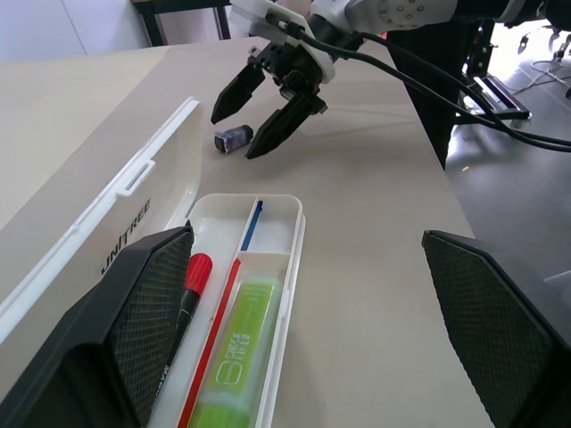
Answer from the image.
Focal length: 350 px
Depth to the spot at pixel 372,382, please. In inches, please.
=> 7 inches.
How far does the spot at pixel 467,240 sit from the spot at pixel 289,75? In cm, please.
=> 25 centimeters.
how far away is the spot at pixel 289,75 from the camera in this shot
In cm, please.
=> 30 centimeters.
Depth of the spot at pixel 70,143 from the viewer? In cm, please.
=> 40 centimeters.
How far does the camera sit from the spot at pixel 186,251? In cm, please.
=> 10 centimeters.
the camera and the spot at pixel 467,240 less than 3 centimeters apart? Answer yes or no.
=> No.
